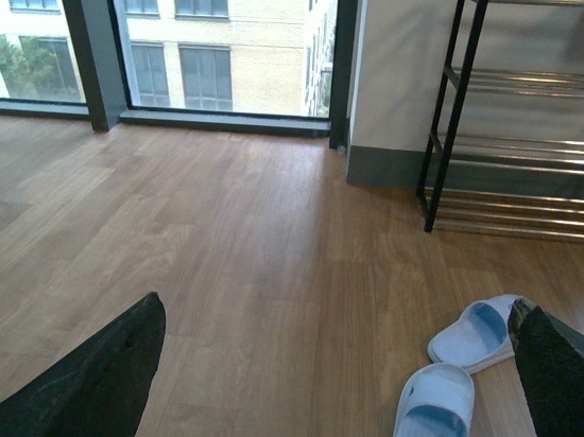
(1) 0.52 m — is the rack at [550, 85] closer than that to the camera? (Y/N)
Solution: N
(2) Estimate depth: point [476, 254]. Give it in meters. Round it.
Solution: 0.95 m
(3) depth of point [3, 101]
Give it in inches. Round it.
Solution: 73 in
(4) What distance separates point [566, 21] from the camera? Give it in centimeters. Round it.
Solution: 90 cm
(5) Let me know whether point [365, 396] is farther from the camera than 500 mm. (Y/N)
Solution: Y
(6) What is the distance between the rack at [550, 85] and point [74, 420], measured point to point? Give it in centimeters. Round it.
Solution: 115 cm
